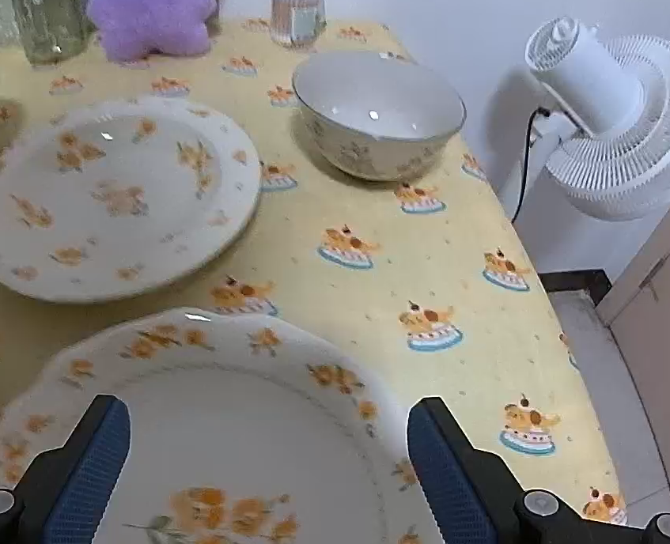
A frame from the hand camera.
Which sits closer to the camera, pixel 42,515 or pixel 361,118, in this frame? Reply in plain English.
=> Weighing pixel 42,515 against pixel 361,118 for camera distance, the nearer is pixel 42,515.
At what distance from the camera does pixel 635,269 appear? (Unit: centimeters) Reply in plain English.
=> Along the camera's viewing axis, pixel 635,269 is 111.3 cm out.
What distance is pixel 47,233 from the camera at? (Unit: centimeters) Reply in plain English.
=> Along the camera's viewing axis, pixel 47,233 is 28.5 cm out.
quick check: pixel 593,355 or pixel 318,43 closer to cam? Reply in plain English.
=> Comparing pixel 593,355 with pixel 318,43, the nearer to the camera is pixel 318,43.
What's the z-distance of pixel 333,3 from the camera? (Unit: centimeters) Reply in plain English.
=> From where the picture was taken, pixel 333,3 is about 56.0 cm away.
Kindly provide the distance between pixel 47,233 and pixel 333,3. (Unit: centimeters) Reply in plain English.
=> distance from pixel 47,233 to pixel 333,3 is roughly 46.4 cm
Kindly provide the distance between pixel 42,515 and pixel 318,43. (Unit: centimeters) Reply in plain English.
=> The direct distance between pixel 42,515 and pixel 318,43 works out to 54.5 cm.
